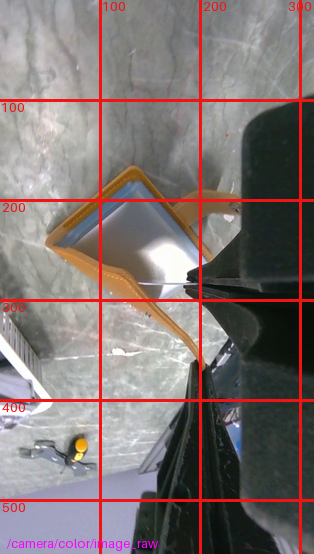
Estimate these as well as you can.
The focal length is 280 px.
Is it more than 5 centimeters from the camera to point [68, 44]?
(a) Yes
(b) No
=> (a)
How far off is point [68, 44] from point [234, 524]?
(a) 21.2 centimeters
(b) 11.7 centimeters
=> (a)
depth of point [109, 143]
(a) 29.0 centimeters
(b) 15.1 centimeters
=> (b)
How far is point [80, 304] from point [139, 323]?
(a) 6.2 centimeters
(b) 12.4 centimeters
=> (a)
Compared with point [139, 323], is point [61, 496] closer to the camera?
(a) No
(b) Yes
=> (a)
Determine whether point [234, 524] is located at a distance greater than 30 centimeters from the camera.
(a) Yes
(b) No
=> (b)
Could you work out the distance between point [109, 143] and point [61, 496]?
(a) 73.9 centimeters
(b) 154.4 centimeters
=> (a)
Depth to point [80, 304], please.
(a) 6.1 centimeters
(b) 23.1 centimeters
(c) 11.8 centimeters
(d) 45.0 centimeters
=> (b)
